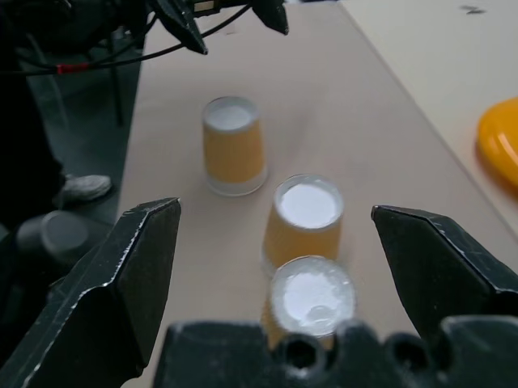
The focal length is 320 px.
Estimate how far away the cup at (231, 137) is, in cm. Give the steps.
True span ≈ 9.8 cm
Endpoints: (226, 97), (239, 195)
Span in pixels = √((239 - 226)² + (195 - 97)²) = 99 px
Depth = focal length × true span / span in pixels = 320 × 9.8 / 99 = 31.7 cm
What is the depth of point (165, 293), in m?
0.08
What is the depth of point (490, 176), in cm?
35.4
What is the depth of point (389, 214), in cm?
9.3
